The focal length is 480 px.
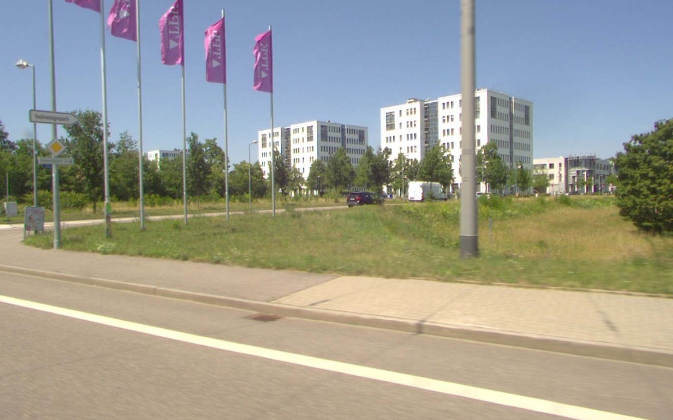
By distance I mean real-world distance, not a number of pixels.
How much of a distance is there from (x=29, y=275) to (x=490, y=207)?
1961 inches

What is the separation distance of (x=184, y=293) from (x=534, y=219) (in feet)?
162

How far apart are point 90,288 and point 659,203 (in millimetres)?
39041

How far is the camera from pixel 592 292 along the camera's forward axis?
7.16m

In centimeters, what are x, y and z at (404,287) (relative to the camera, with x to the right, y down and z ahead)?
(110, 122, 784)

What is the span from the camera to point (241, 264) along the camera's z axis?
10.6m

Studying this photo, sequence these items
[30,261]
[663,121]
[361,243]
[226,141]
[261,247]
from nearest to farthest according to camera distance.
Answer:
[30,261]
[261,247]
[361,243]
[226,141]
[663,121]

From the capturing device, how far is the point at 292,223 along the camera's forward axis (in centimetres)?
2403

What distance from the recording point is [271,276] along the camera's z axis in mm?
9180

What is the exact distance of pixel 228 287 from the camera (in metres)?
8.32

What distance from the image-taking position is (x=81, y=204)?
4924 centimetres

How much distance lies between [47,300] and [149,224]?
16972mm

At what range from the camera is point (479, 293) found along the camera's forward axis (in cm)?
732

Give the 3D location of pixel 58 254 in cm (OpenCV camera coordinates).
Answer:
(-741, 115, 1257)

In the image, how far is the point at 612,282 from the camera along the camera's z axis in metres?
7.47

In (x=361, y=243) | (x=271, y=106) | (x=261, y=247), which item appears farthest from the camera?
(x=271, y=106)

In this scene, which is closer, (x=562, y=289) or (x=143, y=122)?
(x=562, y=289)

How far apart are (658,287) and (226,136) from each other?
24.3 metres

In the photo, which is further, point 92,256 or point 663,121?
point 663,121

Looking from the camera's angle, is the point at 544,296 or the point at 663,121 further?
the point at 663,121

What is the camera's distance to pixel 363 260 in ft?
33.8

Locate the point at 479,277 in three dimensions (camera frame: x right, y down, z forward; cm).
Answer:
(244, 111, 825)

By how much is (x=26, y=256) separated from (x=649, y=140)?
131 feet
